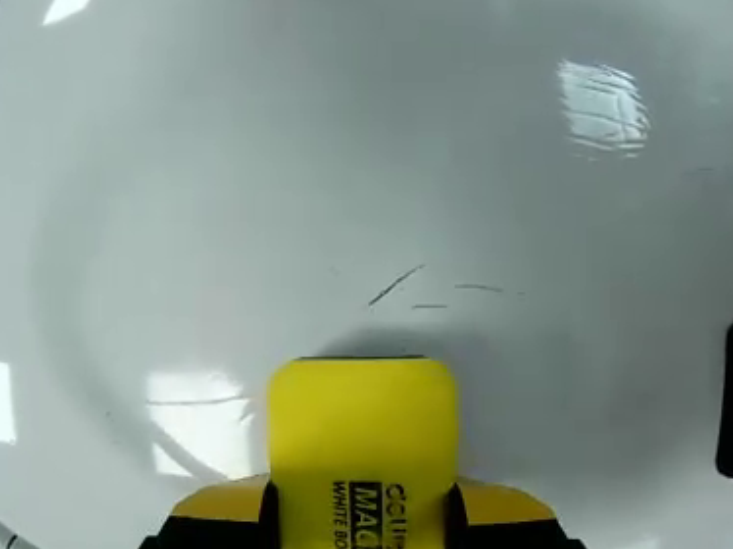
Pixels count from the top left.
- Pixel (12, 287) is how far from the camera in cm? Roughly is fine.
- 15 centimetres
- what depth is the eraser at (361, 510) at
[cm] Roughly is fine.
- 9 centimetres
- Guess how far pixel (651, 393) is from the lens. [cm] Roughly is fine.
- 13 centimetres
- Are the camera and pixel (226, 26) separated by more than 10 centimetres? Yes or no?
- yes
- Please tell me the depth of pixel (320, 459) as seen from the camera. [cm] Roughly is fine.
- 9 centimetres
